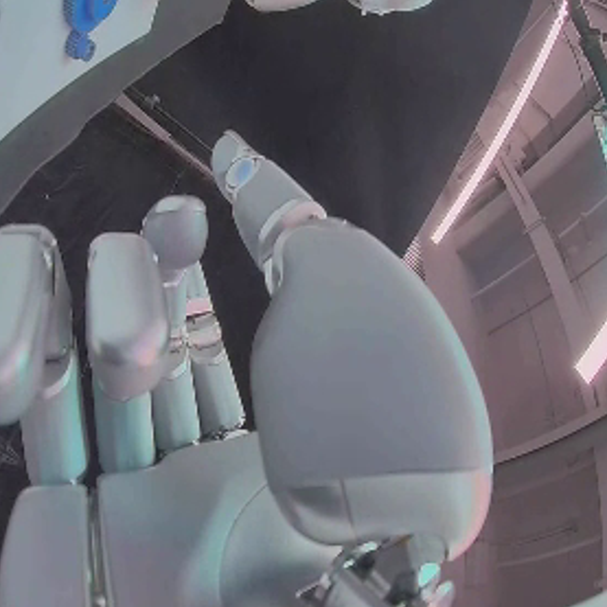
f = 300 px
Pick the nearer of pixel x=169, y=174 and pixel x=502, y=373. Reply in plain English.
Answer: Of pixel x=169, y=174 and pixel x=502, y=373, the camera is closer to pixel x=169, y=174.
pixel x=62, y=134 further from lens than pixel x=485, y=270
Answer: No
Determine the distance from pixel x=502, y=373 to pixel x=463, y=220. Reply in plain English.
Answer: Taking depth into account, pixel x=502, y=373 and pixel x=463, y=220 are 112.9cm apart.
Report the depth value at pixel x=463, y=220. Reply in plain English.
Answer: The distance between the camera and pixel x=463, y=220 comes out to 247.3cm.
